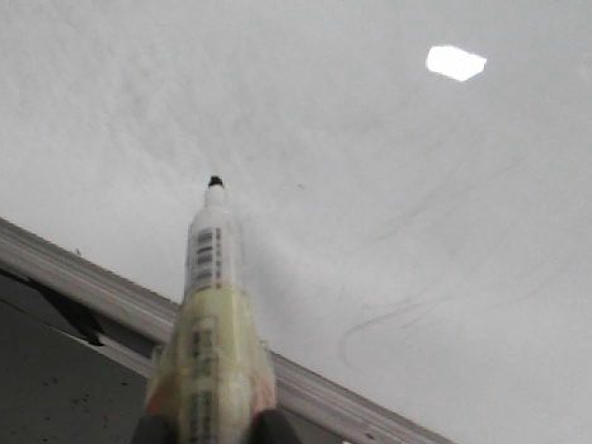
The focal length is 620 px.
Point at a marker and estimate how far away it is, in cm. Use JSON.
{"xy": [212, 305], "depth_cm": 13.2}
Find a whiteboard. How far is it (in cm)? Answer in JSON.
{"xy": [48, 103], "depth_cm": 24.6}
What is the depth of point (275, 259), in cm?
23.1
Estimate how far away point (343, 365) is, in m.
0.237
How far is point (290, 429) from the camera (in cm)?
10.5
